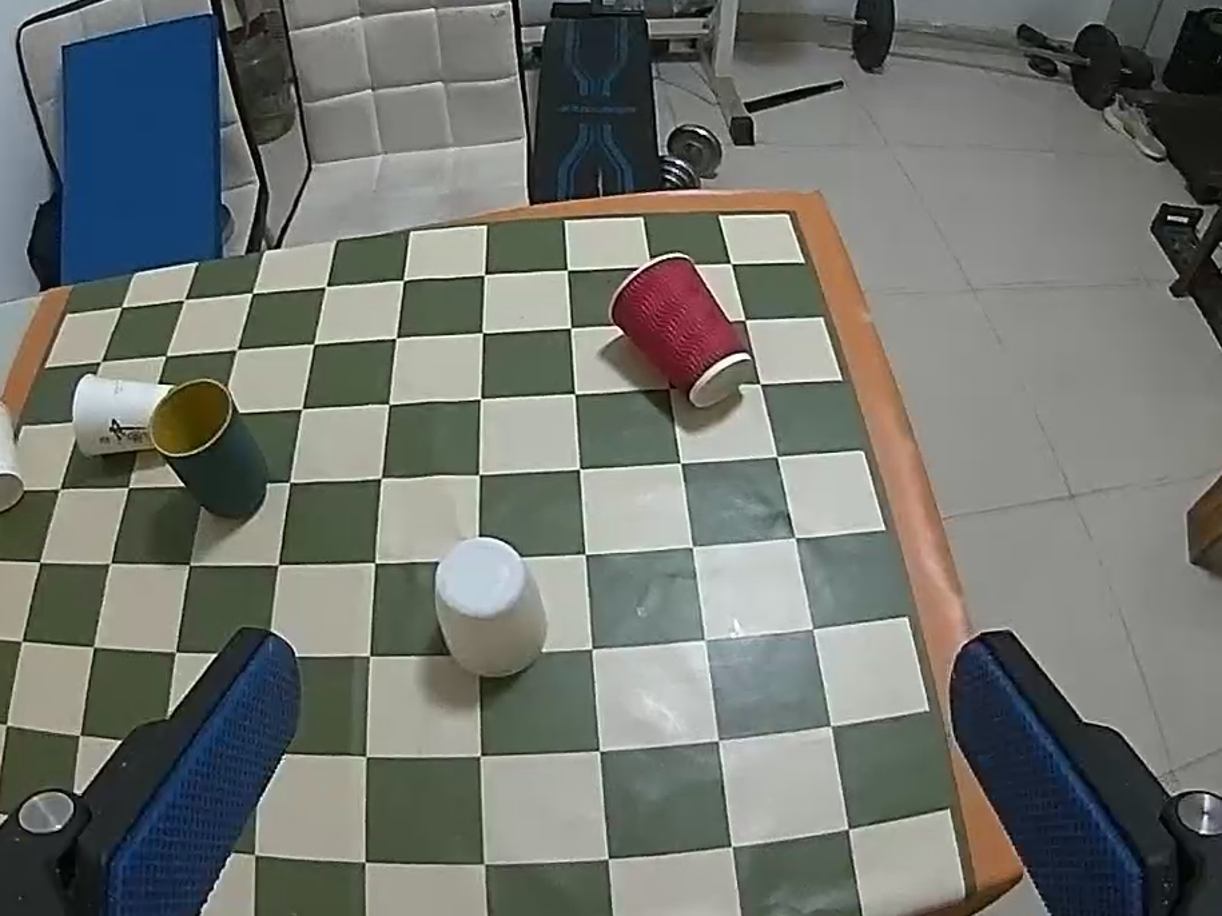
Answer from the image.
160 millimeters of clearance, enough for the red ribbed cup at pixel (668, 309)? yes
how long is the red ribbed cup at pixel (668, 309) 122 millimeters
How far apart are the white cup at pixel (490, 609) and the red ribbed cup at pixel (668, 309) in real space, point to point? 285 millimeters
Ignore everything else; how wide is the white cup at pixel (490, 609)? 63 millimeters
